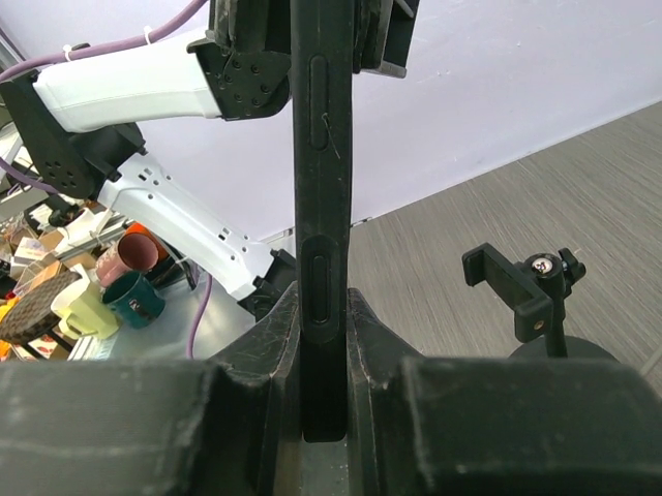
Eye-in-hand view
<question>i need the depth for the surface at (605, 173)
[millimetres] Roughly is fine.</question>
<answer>582 mm.</answer>
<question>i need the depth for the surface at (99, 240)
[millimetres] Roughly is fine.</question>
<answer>1219 mm.</answer>
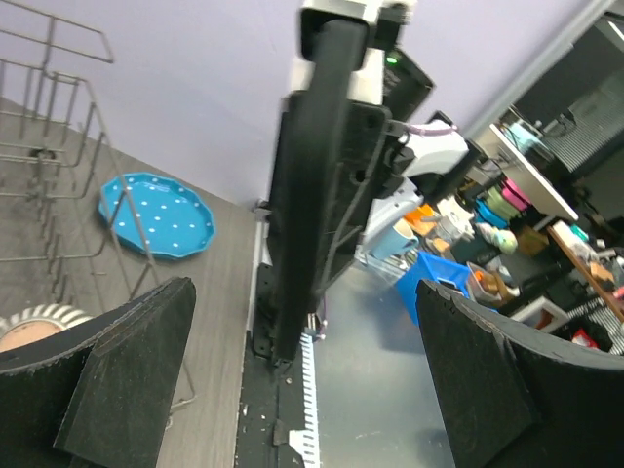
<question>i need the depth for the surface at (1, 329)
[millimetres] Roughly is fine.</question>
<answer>320 mm.</answer>
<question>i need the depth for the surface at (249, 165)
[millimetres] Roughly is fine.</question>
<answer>830 mm.</answer>
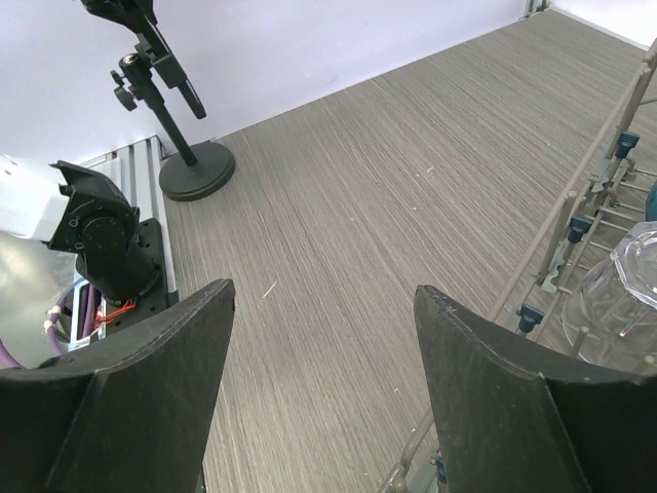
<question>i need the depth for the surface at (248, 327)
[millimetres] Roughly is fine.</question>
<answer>409 mm.</answer>
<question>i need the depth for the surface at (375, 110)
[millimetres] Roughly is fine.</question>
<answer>598 mm.</answer>
